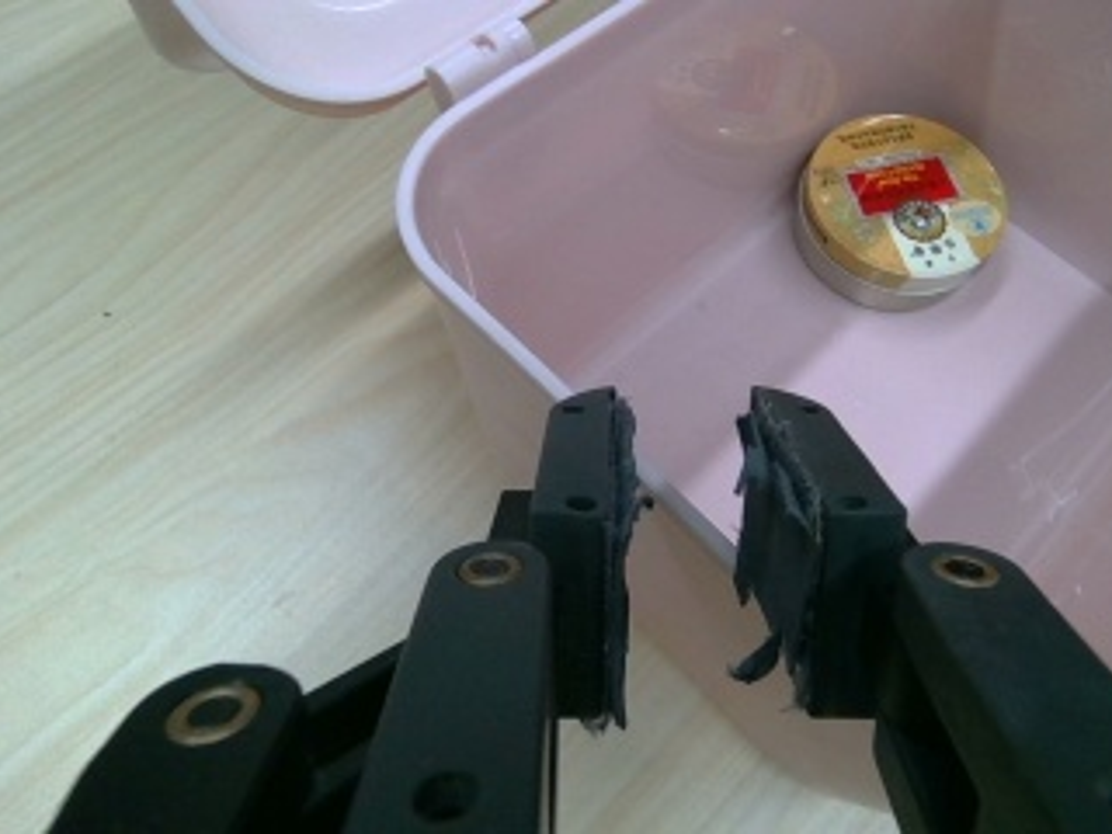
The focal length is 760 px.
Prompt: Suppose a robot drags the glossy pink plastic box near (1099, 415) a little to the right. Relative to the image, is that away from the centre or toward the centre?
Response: Away from the centre

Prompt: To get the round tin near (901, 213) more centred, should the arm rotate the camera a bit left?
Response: No

